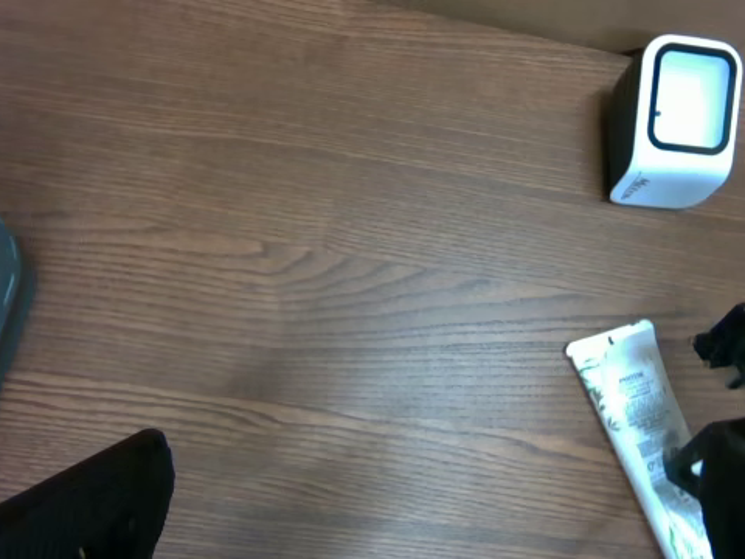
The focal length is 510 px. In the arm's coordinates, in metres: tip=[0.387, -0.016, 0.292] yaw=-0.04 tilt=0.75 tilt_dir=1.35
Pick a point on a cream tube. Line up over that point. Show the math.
Cream tube: pixel (615, 357)
Where the gripper would land: (363, 432)
Error right in the picture ≈ 0.206 m
Error up in the picture ≈ 0.060 m
Picture right, in the arm's axes = (cos(yaw), sin(yaw)) = (cos(-0.04), sin(-0.04)) = (0.999, -0.040)
Picture up, in the arm's axes = (-sin(yaw), cos(yaw)) = (0.040, 0.999)
Move = error right × picture right + error up × picture up = 0.206 × (0.999, -0.040) + 0.060 × (0.040, 0.999) = (0.208, 0.052) m
Goal = tip + move = (0.387, -0.016) + (0.208, 0.052) = (0.595, 0.036) m
Length of the move = √(0.208² + 0.052²) = 0.214 m
Lined up to begin with (within 0.02 m)? 0.214 ≥ 0.02, so no
